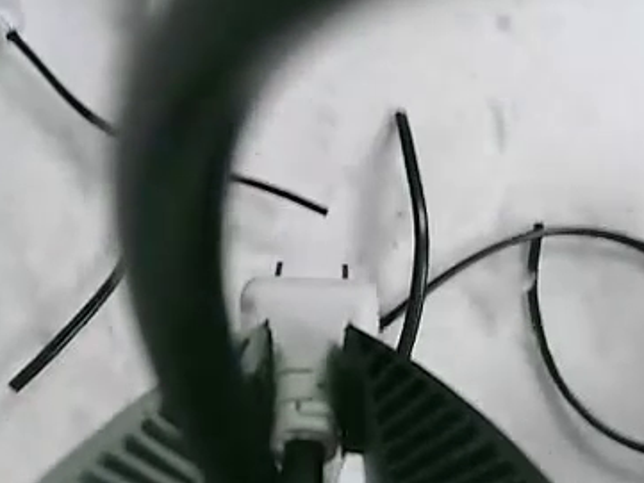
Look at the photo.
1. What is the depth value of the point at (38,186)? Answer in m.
Looking through the camera, the point at (38,186) is about 0.289 meters away.
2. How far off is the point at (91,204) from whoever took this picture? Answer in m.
The distance between the lens and the point at (91,204) is 0.289 meters.
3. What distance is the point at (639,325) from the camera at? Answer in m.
In this image, the depth of the point at (639,325) is roughly 0.292 meters.
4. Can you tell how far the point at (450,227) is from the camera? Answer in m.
The point at (450,227) is at a depth of 0.296 meters.
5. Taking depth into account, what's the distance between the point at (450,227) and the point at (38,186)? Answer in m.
Going straight from the point at (450,227) to the point at (38,186) covers 0.149 meters.
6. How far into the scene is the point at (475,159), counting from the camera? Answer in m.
The point at (475,159) appears at a camera distance of 0.304 meters.
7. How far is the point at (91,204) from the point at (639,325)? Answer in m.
The point at (639,325) lies at a distance from the point at (91,204) of about 0.202 meters.
